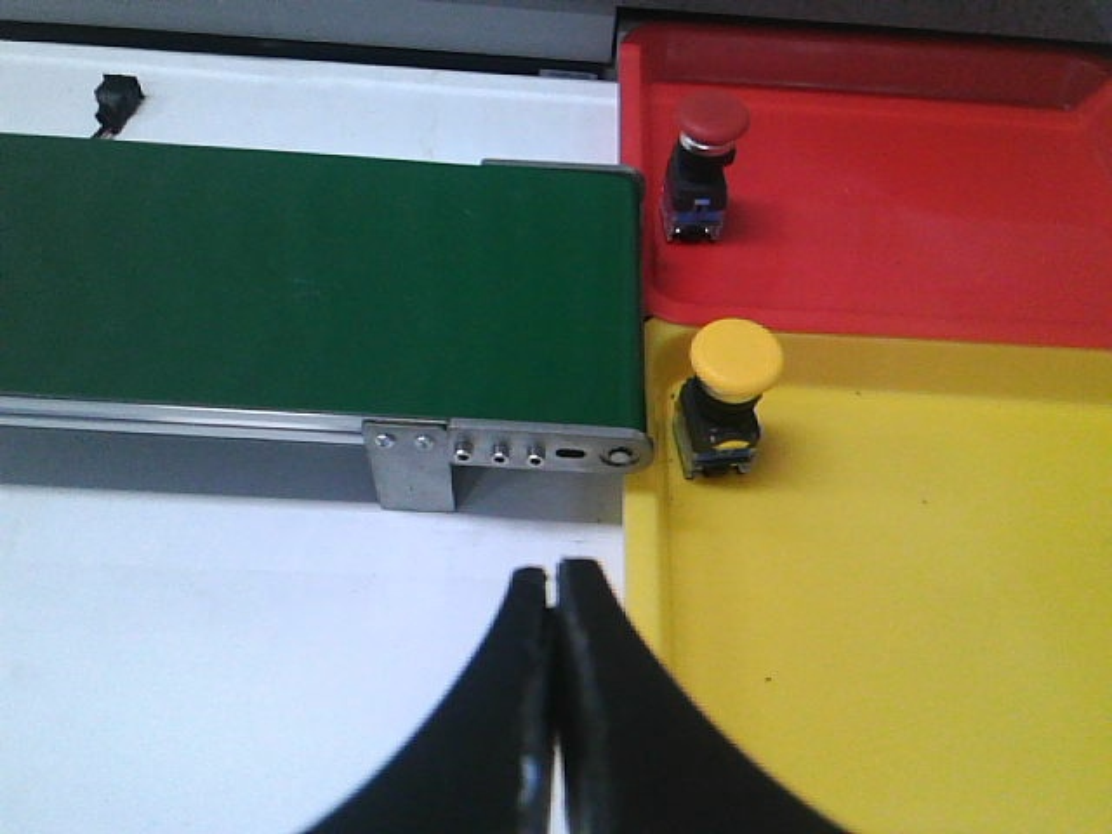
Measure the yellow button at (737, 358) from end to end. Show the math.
True size ≈ 3.6 cm
Opposite edges: (711, 323), (762, 391)
Size in the image = √((762 − 711)² + (391 − 323)²) = 85 px
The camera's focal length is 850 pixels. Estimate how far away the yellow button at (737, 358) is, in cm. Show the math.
Depth = focal length × true size / size in the image = 850 × 3.6 / 85 = 36.0 cm
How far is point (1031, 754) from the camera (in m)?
0.33
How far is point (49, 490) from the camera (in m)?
0.38
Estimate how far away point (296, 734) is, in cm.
32.6
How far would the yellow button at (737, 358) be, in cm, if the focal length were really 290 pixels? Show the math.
Depth = focal length × true size / size in the image = 290 × 3.6 / 85 = 12.3 cm
